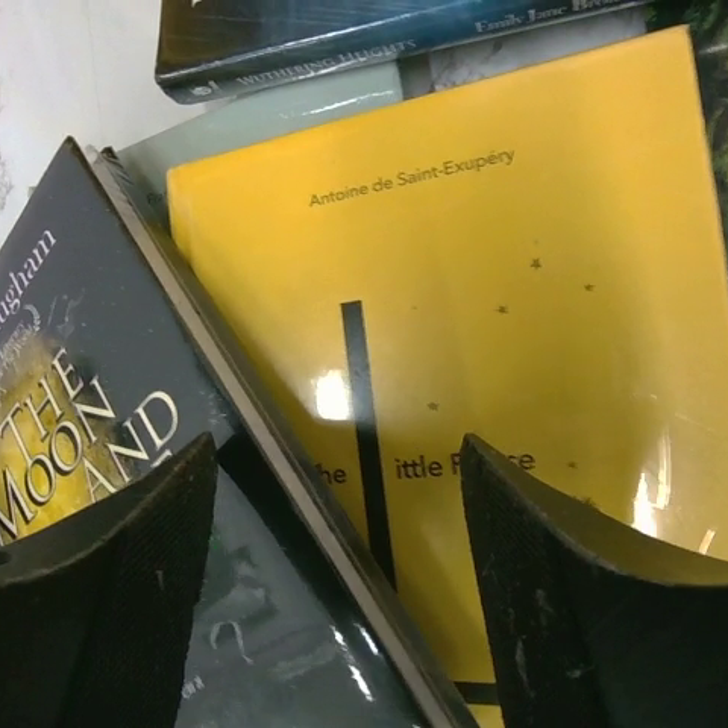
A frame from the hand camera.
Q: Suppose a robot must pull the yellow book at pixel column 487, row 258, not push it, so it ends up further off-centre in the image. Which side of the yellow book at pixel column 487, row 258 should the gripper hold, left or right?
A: right
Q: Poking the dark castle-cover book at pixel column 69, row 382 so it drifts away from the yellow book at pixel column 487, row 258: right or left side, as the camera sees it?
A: right
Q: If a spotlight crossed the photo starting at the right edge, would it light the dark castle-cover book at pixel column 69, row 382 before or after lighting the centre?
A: after
